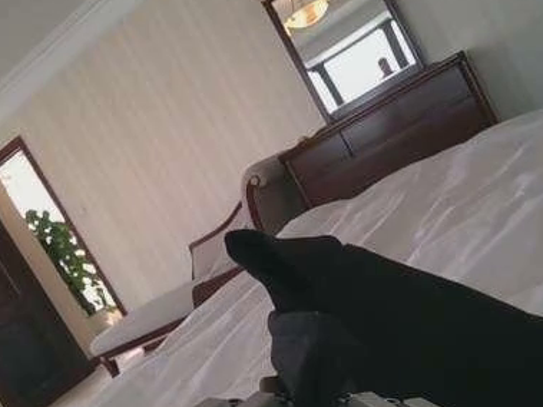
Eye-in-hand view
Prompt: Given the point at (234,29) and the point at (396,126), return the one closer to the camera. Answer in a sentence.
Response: Between the point at (234,29) and the point at (396,126), the lens is nearest to the point at (396,126).

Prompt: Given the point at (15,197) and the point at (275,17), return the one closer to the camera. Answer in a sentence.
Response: Between the point at (15,197) and the point at (275,17), the lens is nearest to the point at (275,17).

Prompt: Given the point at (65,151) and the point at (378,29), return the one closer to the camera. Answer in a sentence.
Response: Between the point at (65,151) and the point at (378,29), the lens is nearest to the point at (378,29).

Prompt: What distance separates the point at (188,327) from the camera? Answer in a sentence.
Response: From where the picture was taken, the point at (188,327) is about 3.4 feet away.

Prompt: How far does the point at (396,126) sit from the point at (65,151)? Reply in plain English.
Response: Straight-line distance, the point at (65,151) to the point at (396,126): 8.4 feet.

